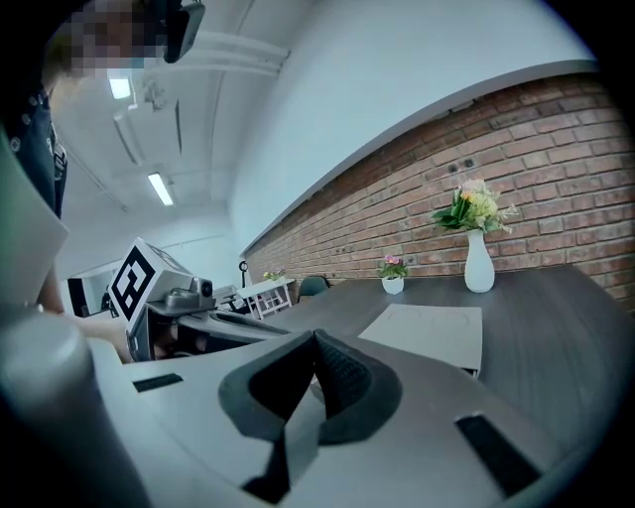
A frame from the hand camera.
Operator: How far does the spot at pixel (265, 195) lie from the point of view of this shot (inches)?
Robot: 61.0
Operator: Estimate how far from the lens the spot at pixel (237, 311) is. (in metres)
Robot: 1.950
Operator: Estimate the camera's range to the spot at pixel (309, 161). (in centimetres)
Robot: 90.4
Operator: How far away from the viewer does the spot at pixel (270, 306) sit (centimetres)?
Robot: 159.7
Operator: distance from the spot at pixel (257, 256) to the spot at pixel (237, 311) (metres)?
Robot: 1.082
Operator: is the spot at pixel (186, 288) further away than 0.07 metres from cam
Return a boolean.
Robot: True
